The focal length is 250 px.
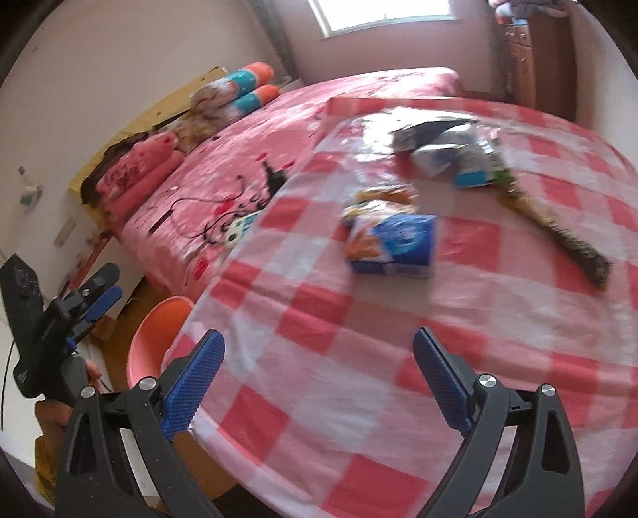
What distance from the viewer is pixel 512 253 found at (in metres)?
0.17

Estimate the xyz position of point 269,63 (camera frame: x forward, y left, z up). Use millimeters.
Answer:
(2164, 616, 2407)

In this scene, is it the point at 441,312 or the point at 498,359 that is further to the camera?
the point at 441,312

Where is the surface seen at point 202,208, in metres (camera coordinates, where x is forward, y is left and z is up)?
(0.717, 0.385, 0.181)

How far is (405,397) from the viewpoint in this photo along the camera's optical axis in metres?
0.14

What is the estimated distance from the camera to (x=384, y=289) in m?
0.20

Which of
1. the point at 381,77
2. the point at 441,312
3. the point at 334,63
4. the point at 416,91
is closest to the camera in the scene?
the point at 441,312

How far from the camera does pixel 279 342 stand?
8.01 inches

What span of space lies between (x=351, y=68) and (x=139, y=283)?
2.87m

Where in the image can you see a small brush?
[558, 227]

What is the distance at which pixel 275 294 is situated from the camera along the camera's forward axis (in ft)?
0.78

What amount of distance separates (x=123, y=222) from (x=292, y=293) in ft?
5.27

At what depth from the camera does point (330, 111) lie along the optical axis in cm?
46.1

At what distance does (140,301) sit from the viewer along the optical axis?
135.4cm

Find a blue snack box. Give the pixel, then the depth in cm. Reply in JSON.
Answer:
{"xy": [393, 249], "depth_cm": 18.8}

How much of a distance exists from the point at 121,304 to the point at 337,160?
6.011ft

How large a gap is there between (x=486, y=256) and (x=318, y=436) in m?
0.20

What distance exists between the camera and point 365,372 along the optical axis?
0.16m

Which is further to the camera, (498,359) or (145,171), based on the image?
(145,171)
